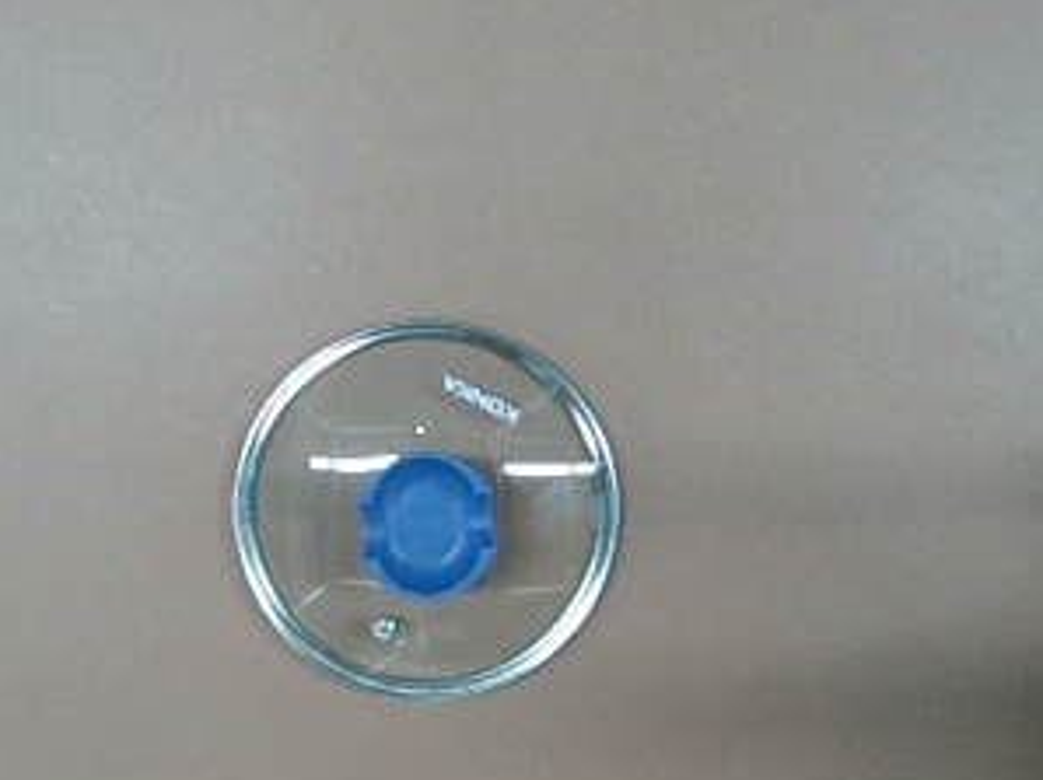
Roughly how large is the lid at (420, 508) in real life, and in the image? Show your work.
True size ≈ 17.4 cm
Edge pixels: (236, 508), (617, 508)
Size in pixels = 617 - 236 = 381 px
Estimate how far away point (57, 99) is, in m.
0.590
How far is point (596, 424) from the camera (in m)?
0.615
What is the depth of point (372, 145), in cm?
59.5
